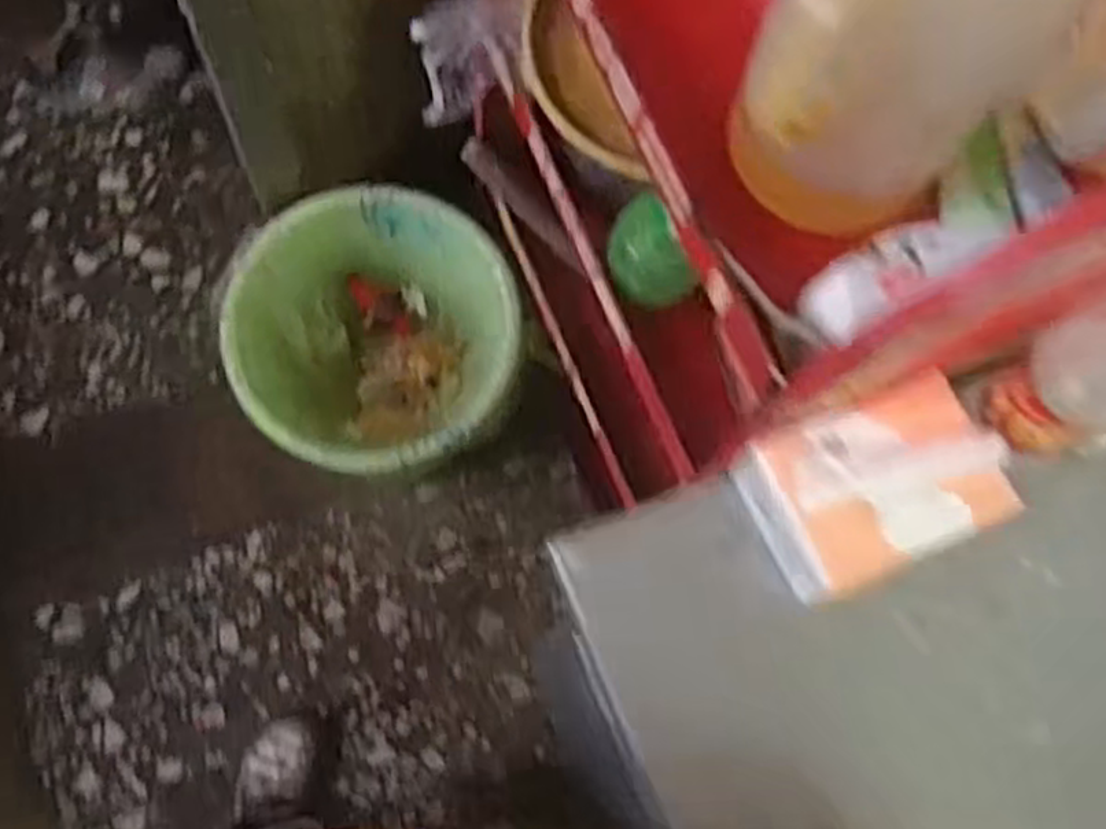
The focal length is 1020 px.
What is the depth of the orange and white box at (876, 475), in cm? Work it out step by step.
Endpoints: (760, 537), (1000, 438)
Real span ≈ 15.3 cm
Span in the image = √((1000 - 760)² + (537 - 438)²) = 260 px
Depth = focal length · real span / span in the image = 1020 · 15.3 / 260 = 60.0 cm
